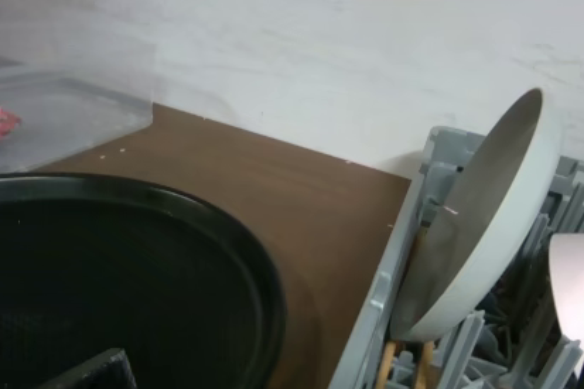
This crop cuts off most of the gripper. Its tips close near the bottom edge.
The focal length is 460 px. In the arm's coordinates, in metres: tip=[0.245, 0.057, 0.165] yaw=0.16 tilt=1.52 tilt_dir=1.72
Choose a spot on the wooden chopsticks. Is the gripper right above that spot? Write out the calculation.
Wooden chopsticks: pixel (383, 384)
Where the gripper would land: below the picture
Offset right in the picture ≈ 0.049 m
Offset up in the picture ≈ 0.142 m
Picture right, in the arm's axes = (cos(yaw), sin(yaw)) = (cos(0.16), sin(0.16)) = (0.987, 0.159)
Picture up, in the arm's axes = (-sin(yaw), cos(yaw)) = (-0.159, 0.987)
Move = offset right × picture right + offset up × picture up = 0.049 × (0.987, 0.159) + 0.142 × (-0.159, 0.987) = (0.026, 0.148) m
New position = tip + move = (0.245, 0.057) + (0.026, 0.148) = (0.271, 0.205) m
Distance to move = √(0.026² + 0.148²) = 0.150 m
Lined up (within 0.02 m)? 0.150 ≥ 0.02, so no
